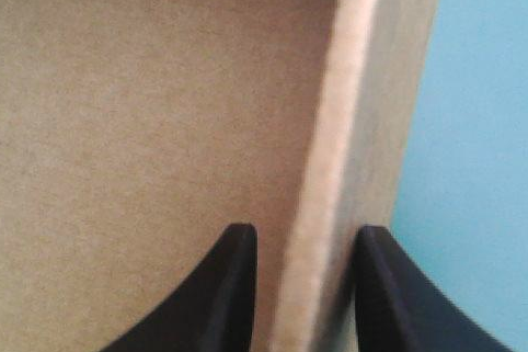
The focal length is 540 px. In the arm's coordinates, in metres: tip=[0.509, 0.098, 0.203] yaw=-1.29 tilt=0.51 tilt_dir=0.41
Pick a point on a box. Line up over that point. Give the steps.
Box: pixel (186, 60)
Going straight down, the gripper lands at: (307, 265)
Error right in the image ~ -0.041 m
Error up in the image ~ 0.057 m
Image right, in the arm's axes = (cos(yaw), sin(yaw)) = (cos(-1.29), sin(-1.29)) = (0.277, -0.961)
Image up, in the arm's axes = (-sin(yaw), cos(yaw)) = (0.961, 0.277)
Move = error right * image right + error up * image up = -0.041 * (0.277, -0.961) + 0.057 * (0.961, 0.277) = (0.043, 0.055) m
Target = tip + move = (0.509, 0.098) + (0.043, 0.055) = (0.552, 0.153) m
Distance to move = sqrt(0.043**2 + 0.055**2) = 0.070 m
Lined up before moving (within 0.02 m)? 0.070 >= 0.02, so no
